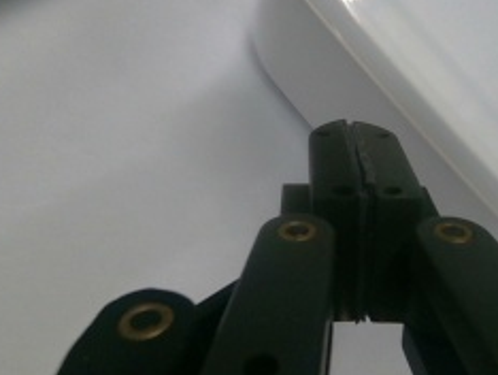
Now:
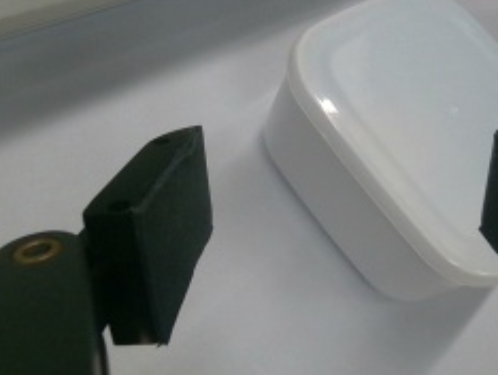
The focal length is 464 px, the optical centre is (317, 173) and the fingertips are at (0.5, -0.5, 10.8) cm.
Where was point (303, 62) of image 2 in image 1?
out of view
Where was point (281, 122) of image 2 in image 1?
[275, 17]
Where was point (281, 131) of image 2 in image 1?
[276, 30]
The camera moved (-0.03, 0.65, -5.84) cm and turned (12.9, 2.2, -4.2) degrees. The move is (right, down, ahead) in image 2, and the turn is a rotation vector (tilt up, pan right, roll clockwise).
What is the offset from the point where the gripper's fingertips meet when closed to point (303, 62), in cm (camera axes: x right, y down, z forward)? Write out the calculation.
Match in image 1: out of view, so can't triangulate
Depth ≈ 17.3 cm
Right of the camera = (x − centre x) × depth ÷ focal length = (303 − 317) × 17.3 ÷ 464 = -0.5 cm
Down from the camera = (y − centre y) × depth ÷ focal length = (62 − 173) × 17.3 ÷ 464 = -4.1 cm
From the fingertips = (right, down, depth) − fingertips = (-0.5, -4.1, 17.3) − (0.5, -0.5, 10.8) = (-1.0, -3.6, 6.5) cm
Would closing now pinch that exact spot? no
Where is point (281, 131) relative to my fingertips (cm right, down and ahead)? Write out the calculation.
Match in image 1: (276, 30)
Lens distortion: small
Without the rotation = (276, 30) rotated by (-12.9, -2.2, 4.2) degrees = (266, 135)
Disparity in x = 266 − 281 = -15 px
Pixels from centre = 266 − 317 = -51 px
Depth = (focal length × move right − pixels from centre × move ahead) ÷ disparity = (464 × (-0.03) − (-51) × (-5.84)) ÷ (-15) = (-13.92 − 297.84) ÷ (-15) = -311.76 ÷ (-15) = 20.8 cm
Right of the camera = (x − centre x) × depth ÷ focal length = (281 − 317) × 20.8 ÷ 464 = -1.6 cm
Down from the camera = (y − centre y) × depth ÷ focal length = (131 − 173) × 20.8 ÷ 464 = -1.9 cm
From the fingertips = (right, down, depth) − fingertips = (-1.6, -1.9, 20.8) − (0.5, -0.5, 10.8) = (-2.1, -1.4, 10.0) cm
Would closing now pinch that exact spot? no
